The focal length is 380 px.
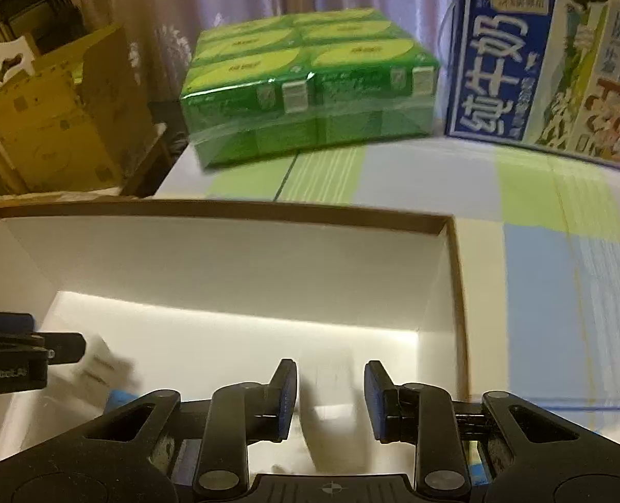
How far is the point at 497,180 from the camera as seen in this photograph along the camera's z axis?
364 millimetres

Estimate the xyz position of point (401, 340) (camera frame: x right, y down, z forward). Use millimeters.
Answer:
(65, 63, 262)

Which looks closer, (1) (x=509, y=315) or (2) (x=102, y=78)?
(1) (x=509, y=315)

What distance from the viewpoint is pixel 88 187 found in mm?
961

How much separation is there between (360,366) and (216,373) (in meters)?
0.103

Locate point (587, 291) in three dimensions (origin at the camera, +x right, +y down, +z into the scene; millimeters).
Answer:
(240, 31, 270)

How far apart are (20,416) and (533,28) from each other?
1.865ft

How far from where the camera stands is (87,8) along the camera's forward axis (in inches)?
47.65

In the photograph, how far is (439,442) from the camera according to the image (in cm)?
6.6

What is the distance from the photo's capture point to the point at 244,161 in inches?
16.36

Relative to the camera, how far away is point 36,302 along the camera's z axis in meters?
0.292

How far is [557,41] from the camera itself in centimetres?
28.2

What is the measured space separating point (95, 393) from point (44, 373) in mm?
107

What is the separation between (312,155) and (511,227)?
0.219m

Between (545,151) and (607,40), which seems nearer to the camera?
(607,40)

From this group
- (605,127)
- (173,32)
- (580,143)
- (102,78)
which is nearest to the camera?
(605,127)

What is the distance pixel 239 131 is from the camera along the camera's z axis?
0.374 meters

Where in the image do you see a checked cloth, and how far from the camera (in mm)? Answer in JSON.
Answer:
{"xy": [563, 240], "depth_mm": 306}
